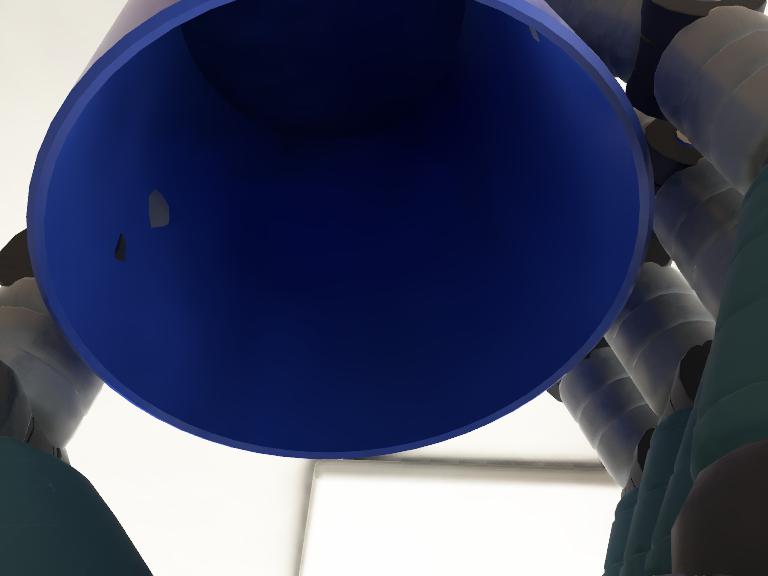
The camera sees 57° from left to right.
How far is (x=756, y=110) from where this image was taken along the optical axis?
8.2 cm

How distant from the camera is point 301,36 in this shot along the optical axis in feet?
0.585

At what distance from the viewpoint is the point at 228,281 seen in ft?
0.475

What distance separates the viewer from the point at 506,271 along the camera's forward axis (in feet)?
0.450

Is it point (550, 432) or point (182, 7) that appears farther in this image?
point (550, 432)

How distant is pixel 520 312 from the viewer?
129mm

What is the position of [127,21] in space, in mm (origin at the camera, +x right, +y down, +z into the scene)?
(-29, -30, 81)

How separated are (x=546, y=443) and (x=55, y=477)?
345 millimetres

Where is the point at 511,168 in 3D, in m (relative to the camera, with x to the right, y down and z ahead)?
(0.026, -0.024, 0.146)

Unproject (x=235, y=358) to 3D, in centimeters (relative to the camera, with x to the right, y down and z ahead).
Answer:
(-2.7, 1.3, 13.2)

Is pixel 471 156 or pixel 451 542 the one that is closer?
pixel 471 156

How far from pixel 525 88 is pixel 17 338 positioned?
100 mm

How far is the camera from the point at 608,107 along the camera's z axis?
0.090 metres

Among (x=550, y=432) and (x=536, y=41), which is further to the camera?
(x=550, y=432)

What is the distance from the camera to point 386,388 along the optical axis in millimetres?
135

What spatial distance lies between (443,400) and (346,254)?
0.157 feet

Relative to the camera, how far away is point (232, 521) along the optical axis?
443mm

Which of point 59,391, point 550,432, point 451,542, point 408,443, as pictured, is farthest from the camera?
point 451,542

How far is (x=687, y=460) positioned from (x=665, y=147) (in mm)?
54

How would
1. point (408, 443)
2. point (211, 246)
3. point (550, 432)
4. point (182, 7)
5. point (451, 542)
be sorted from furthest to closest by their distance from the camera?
1. point (451, 542)
2. point (550, 432)
3. point (211, 246)
4. point (408, 443)
5. point (182, 7)

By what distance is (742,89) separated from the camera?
0.084 m

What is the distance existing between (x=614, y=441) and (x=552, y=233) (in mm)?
40

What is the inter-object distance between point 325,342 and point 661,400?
0.209 feet
